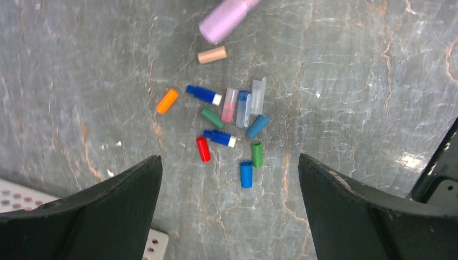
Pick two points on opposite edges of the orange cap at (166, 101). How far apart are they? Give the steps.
Actual size ~ 3.3 cm
Edges: (158, 112), (175, 90)
Size in pixels = sqrt((175 - 158)**2 + (112 - 90)**2) = 28 px
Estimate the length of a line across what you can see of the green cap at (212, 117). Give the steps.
Actual size ~ 3.0 cm
Edges: (203, 109), (222, 126)
Size in pixels = sqrt((222 - 203)**2 + (126 - 109)**2) = 25 px
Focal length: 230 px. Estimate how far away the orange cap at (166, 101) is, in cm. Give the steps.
Distance from the camera = focal length * actual size / size in pixels = 230 * 3.3 / 28 = 27.1 cm
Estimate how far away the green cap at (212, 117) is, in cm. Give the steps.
Distance from the camera = focal length * actual size / size in pixels = 230 * 3.0 / 25 = 27.6 cm
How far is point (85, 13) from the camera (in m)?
0.261
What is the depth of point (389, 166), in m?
0.289
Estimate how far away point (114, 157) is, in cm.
31.0
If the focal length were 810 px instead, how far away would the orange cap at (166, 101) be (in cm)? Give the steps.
Distance from the camera = focal length * actual size / size in pixels = 810 * 3.3 / 28 = 95.5 cm
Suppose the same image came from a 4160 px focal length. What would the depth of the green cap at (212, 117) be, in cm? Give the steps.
Distance from the camera = focal length * actual size / size in pixels = 4160 * 3.0 / 25 = 499.2 cm
